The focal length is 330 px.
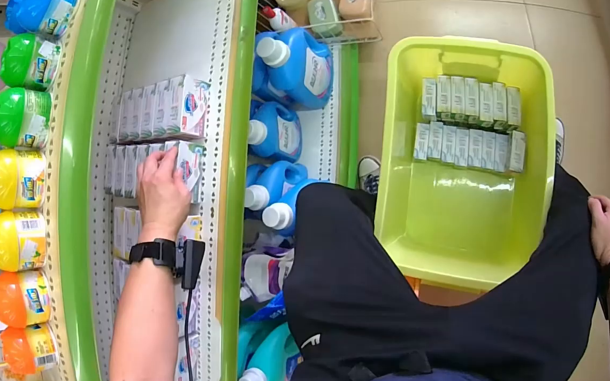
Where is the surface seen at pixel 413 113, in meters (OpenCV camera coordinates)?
(0.306, -0.216, 0.869)

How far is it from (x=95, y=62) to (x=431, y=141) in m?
0.776

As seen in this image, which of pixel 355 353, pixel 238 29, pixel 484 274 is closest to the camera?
pixel 355 353

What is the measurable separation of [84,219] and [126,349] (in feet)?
0.513

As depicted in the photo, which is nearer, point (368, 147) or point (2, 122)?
point (2, 122)

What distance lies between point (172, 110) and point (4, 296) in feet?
1.221

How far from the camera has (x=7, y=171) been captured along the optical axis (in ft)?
0.752

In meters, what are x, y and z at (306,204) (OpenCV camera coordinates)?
(0.002, 0.024, 0.544)

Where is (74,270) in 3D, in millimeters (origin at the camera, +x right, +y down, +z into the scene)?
(-232, 79, 266)

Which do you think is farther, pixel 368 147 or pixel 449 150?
pixel 368 147

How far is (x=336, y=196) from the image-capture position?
0.539 m

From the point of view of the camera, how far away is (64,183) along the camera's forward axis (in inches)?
10.30

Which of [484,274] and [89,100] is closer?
[89,100]

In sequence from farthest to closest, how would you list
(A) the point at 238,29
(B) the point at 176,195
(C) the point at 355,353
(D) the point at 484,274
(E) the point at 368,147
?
(E) the point at 368,147
(D) the point at 484,274
(A) the point at 238,29
(B) the point at 176,195
(C) the point at 355,353

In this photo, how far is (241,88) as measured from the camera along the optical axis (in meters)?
0.520

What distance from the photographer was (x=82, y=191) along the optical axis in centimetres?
27.1

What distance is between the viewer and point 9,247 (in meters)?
0.230

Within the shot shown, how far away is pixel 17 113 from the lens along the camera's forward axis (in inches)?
9.14

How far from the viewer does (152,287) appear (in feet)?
1.156

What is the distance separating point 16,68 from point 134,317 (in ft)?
1.070

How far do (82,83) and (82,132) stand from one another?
0.054 metres

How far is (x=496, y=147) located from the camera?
2.463ft

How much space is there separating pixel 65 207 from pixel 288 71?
1.801 feet
